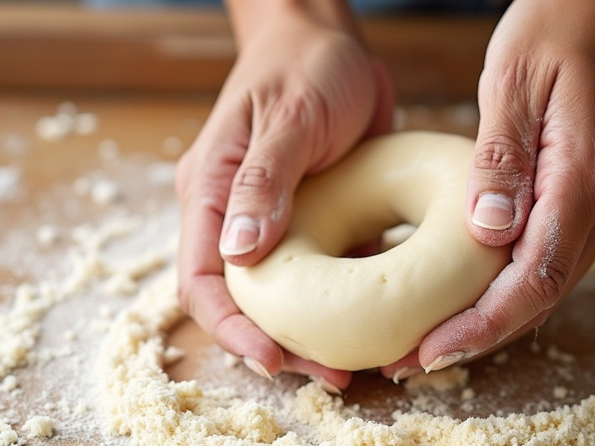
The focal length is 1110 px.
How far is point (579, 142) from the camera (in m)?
0.410
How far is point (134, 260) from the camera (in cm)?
53.4
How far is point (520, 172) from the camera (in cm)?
40.9
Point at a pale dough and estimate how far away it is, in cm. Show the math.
Pixel: (378, 283)
Opposite edges: (276, 340), (472, 155)
Apparent size = sqrt((472 - 276)^2 + (340 - 155)^2) = 270 px
Actual size: about 10.2 cm
Depth = focal length * actual size / apparent size = 1110 * 10.2 / 270 = 41.9 cm
